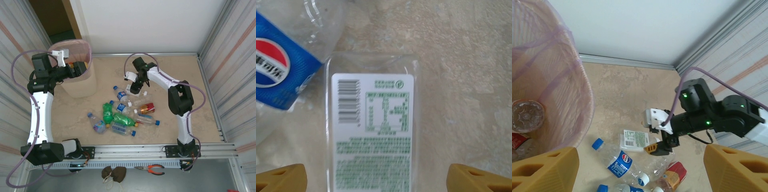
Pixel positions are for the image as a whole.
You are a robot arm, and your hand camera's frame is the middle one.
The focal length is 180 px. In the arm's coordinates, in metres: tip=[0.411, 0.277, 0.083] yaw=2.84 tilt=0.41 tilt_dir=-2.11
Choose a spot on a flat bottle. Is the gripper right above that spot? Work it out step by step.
Flat bottle: pixel (371, 144)
Spot straight below the gripper: (372, 154)
Gap right in the image ≈ 0.000 m
Gap up in the image ≈ 0.007 m
Image right, in the arm's axes = (cos(yaw), sin(yaw)) = (cos(2.84), sin(2.84)) = (-0.955, 0.297)
Image up, in the arm's axes = (-sin(yaw), cos(yaw)) = (-0.297, -0.955)
Move = gap right × image right + gap up × image up = 0.000 × (-0.955, 0.297) + 0.007 × (-0.297, -0.955) = (-0.002, -0.007) m
Goal = tip + move = (0.411, 0.277) + (-0.002, -0.007) = (0.409, 0.270) m
Length of the move = √((-0.002)² + (-0.007)²) = 0.007 m
Lined up (within 0.02 m)? 0.007 < 0.02, so yes
